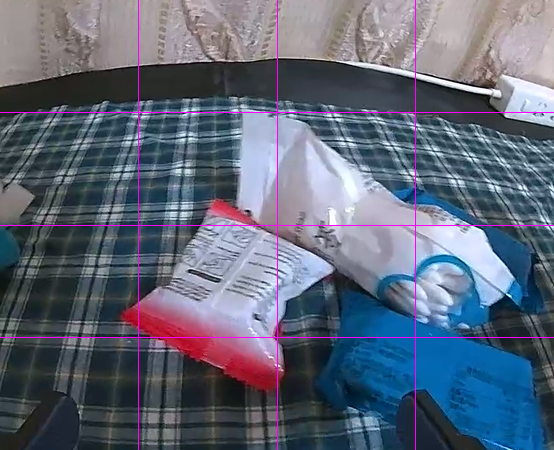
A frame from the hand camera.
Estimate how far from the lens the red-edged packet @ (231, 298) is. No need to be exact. 14 cm.
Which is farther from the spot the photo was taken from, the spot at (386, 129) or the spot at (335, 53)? The spot at (335, 53).
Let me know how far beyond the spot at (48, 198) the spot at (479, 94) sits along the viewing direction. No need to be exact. 22 cm.
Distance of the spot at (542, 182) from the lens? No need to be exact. 30 cm.
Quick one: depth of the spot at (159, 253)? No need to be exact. 19 cm.
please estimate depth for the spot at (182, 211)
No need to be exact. 21 cm.
